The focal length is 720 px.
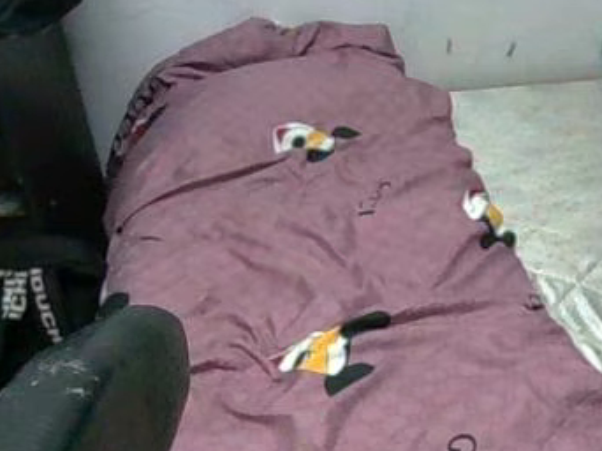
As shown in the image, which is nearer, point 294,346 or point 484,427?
point 484,427

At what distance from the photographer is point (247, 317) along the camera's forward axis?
72.1cm

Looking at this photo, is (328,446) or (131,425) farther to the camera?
(328,446)

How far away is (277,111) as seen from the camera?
109.8 cm

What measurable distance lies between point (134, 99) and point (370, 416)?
2.764 feet

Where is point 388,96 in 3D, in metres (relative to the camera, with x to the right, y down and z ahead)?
(0.138, -0.200, 1.135)

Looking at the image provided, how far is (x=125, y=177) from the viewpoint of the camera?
41.80 inches

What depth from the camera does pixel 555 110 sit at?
1.209m

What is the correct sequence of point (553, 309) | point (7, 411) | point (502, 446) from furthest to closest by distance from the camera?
point (553, 309) → point (502, 446) → point (7, 411)

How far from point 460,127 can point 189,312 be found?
0.618 m

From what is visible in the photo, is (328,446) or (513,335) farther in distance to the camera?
(513,335)

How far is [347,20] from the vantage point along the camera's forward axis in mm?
1285

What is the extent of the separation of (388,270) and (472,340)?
0.490ft

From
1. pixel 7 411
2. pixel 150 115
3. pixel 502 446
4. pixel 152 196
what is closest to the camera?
pixel 7 411

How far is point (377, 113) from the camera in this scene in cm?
111.0

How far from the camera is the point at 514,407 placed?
1.836ft

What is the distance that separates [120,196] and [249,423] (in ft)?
1.750

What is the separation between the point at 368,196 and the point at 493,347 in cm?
32.6

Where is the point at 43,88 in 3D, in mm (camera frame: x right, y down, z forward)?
(-372, -195, 1109)

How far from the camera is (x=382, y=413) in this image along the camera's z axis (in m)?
0.582

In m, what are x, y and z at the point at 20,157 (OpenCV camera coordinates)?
(-0.368, -0.087, 0.999)

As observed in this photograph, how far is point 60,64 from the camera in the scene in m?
1.208

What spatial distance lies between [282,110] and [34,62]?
1.162 feet
